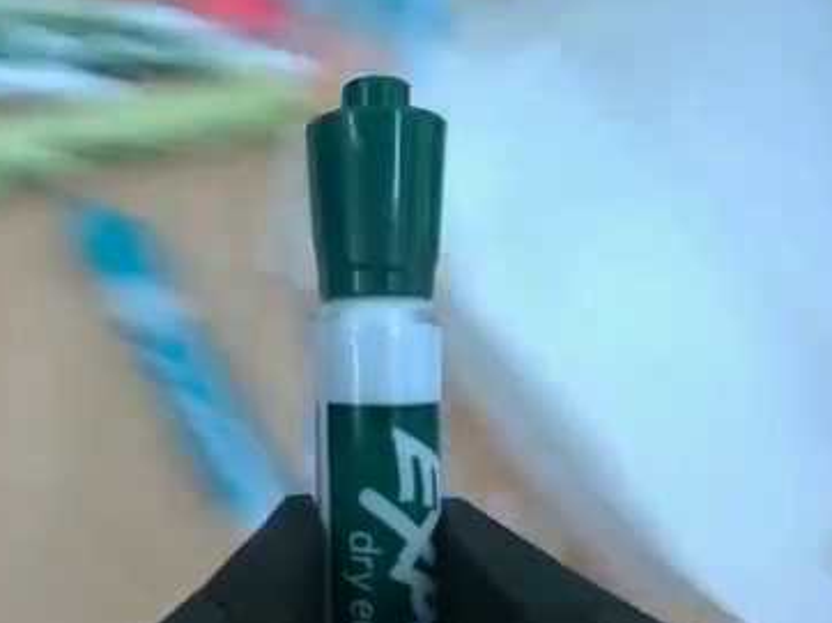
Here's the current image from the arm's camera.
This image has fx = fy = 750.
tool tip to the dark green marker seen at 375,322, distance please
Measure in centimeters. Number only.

3.3

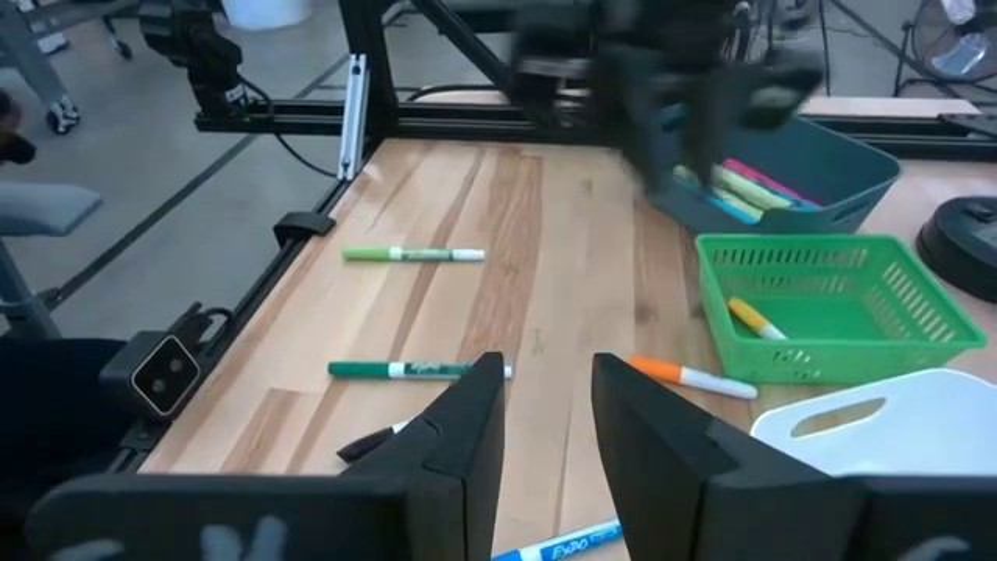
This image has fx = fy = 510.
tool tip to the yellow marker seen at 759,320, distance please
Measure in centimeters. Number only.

33.4

